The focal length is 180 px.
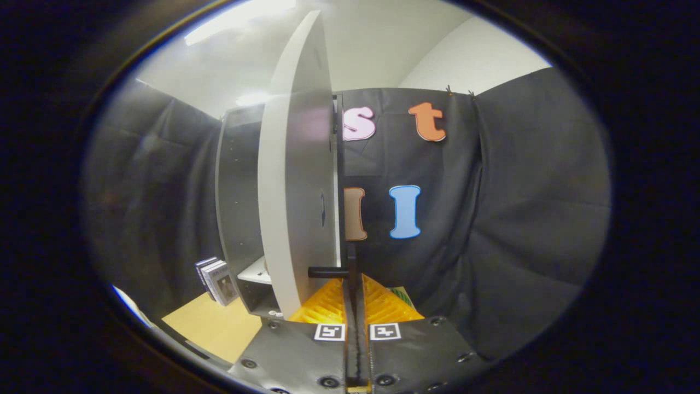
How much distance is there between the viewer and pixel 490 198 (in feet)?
2.247

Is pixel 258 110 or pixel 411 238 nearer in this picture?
pixel 258 110

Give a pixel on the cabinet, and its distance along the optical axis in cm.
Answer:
[238, 186], 53.2 cm

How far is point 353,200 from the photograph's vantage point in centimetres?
90.8

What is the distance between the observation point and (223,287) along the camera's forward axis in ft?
1.959

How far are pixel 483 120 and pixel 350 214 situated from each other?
94.4 cm

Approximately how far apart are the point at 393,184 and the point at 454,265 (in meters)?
0.644

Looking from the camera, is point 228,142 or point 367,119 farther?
point 367,119

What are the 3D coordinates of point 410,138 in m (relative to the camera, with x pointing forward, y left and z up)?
(0.817, -0.280, 0.377)

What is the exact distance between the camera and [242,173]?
55.5 centimetres

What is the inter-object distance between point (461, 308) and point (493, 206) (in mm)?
711

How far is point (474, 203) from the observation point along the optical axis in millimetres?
773

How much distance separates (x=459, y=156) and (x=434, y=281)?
814 mm

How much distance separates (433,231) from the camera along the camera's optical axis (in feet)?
2.801

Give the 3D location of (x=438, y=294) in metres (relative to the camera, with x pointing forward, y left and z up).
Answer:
(0.916, -0.532, -0.657)

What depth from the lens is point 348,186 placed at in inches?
35.73

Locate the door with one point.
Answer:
[295, 180]

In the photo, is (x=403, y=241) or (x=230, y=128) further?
(x=403, y=241)

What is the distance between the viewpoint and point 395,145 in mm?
838
